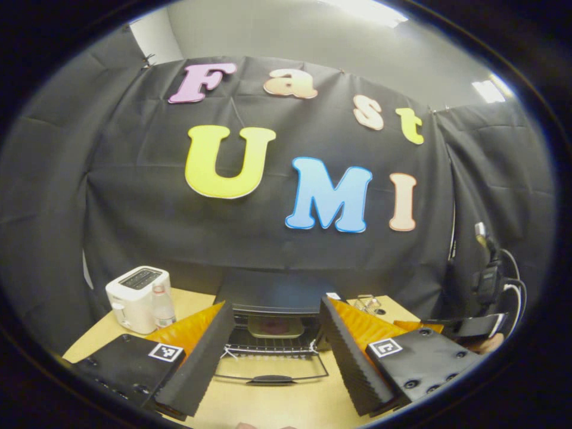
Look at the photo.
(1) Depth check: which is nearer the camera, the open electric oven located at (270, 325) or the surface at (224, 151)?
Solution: That's the open electric oven located at (270, 325).
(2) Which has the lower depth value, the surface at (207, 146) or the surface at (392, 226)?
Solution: Looks like the surface at (207, 146).
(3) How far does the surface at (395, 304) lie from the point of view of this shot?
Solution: 707 millimetres or so.
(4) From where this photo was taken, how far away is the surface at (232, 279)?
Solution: Maybe 535 millimetres.
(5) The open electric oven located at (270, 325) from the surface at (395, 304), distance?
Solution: Around 630 millimetres.
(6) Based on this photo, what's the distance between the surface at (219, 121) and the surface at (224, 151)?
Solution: About 166 millimetres apart.
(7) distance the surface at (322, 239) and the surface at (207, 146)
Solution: That's roughly 638 millimetres.
